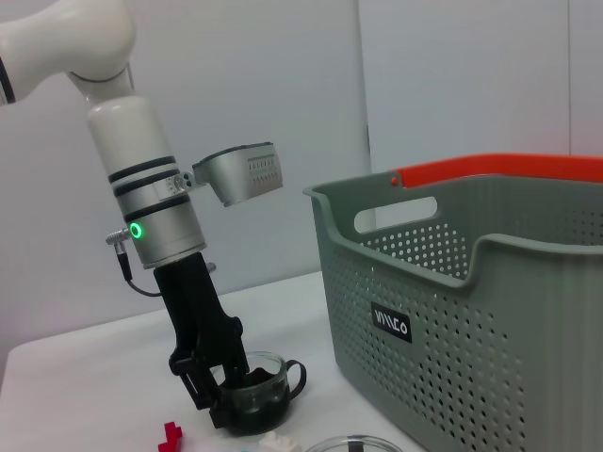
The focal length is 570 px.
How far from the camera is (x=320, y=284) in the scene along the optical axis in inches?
35.57

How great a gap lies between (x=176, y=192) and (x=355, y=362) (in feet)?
0.769

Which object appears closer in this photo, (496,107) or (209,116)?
(496,107)

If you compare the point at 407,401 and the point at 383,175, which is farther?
the point at 383,175

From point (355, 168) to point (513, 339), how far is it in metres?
0.649

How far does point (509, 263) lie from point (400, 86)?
1.895ft

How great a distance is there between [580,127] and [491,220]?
14.0cm

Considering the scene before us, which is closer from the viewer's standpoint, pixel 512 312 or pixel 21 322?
pixel 512 312

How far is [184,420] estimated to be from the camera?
1.856ft

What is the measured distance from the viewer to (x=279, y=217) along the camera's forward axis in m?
0.933

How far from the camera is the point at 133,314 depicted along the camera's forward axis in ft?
2.844

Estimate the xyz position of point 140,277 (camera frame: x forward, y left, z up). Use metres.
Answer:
(0.866, 0.252, -0.074)

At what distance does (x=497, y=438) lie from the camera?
380mm

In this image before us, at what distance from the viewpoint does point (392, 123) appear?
2.926 feet

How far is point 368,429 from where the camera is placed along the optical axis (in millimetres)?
513

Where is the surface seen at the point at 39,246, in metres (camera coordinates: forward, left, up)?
(0.807, 0.376, -0.025)

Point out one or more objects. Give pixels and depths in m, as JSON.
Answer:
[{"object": "cup", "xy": [259, 394], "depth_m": 0.520}]

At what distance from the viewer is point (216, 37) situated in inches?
33.11
